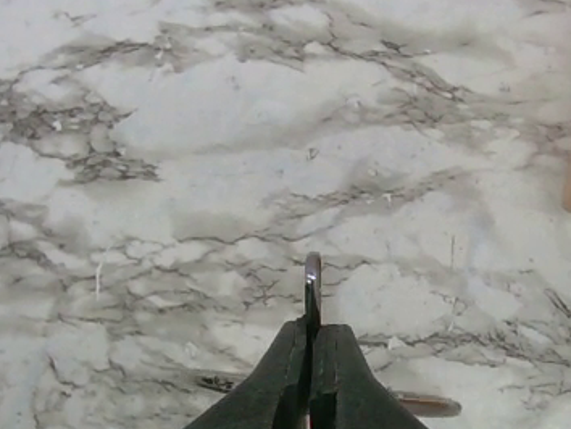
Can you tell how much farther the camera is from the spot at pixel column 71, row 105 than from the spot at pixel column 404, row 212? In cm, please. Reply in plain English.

Roughly 7.8 centimeters.

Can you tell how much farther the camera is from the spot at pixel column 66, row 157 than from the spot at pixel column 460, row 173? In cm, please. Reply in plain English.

Roughly 6.3 centimeters.

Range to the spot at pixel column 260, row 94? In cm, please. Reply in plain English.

About 43.8 centimeters.

